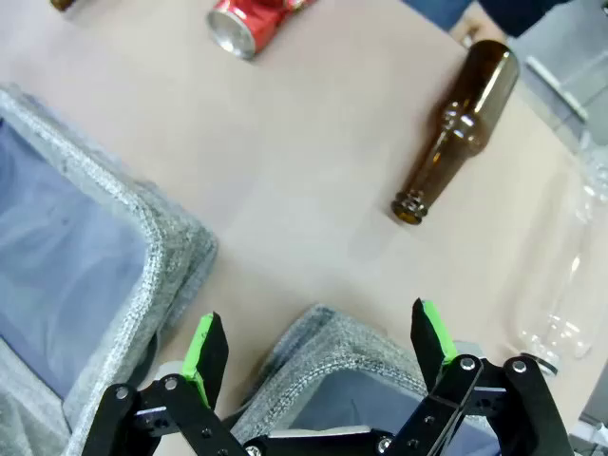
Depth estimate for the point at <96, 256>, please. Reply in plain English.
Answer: Its depth is about 198 millimeters.
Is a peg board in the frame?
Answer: No
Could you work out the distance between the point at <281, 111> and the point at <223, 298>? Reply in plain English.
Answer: Close to 124 millimeters.
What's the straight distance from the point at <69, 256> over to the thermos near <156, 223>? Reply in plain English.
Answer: I can't see the thermos here.
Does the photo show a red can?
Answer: Yes
